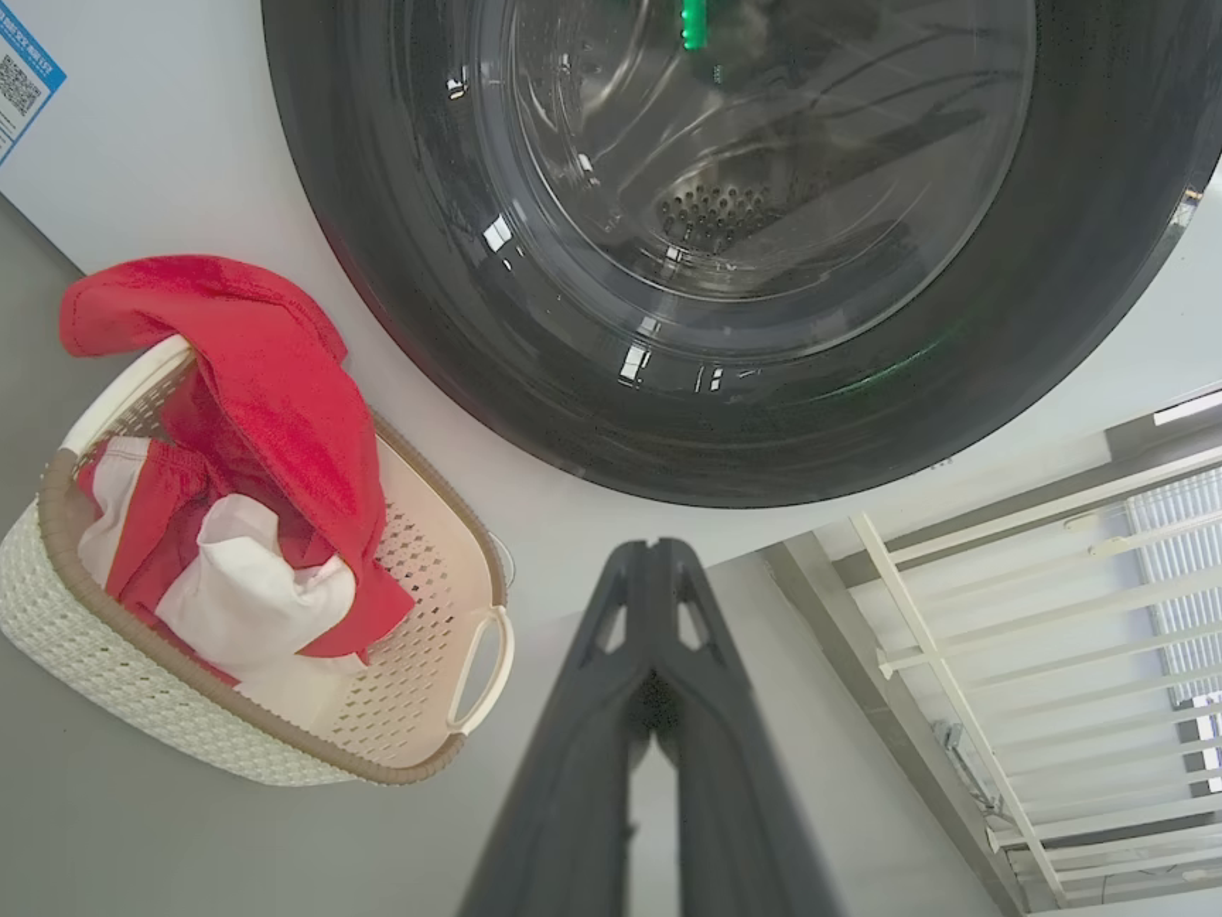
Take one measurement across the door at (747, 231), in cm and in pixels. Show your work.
Actual span ≈ 47.8 cm
Edges: (323, 231), (1184, 231)
Span in the image = 1184 - 323 = 861 px
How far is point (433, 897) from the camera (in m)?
0.57
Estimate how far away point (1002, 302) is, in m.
0.39
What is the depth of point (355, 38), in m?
0.35
